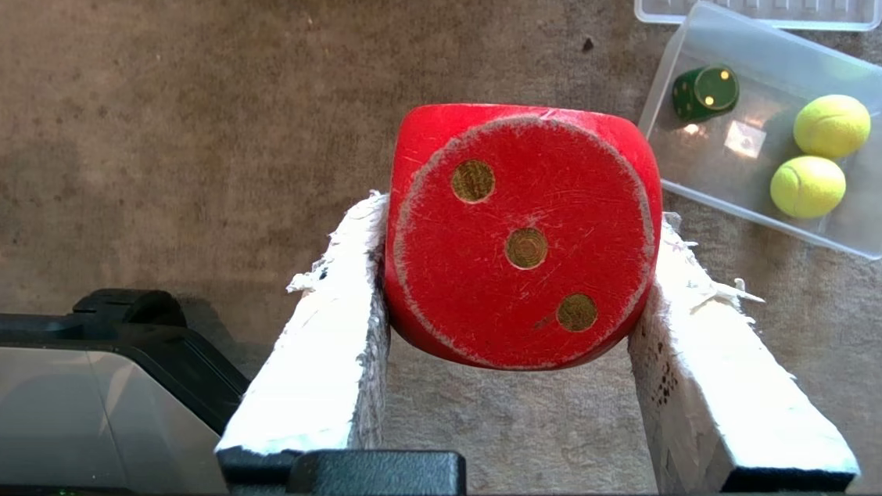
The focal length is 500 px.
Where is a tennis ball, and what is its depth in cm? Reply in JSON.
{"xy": [808, 178], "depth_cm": 50.7}
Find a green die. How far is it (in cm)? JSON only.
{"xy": [704, 88], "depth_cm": 50.2}
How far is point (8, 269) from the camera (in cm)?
56.7
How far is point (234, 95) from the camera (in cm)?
55.7
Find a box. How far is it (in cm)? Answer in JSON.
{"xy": [722, 155], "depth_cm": 55.7}
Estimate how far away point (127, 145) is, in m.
0.559
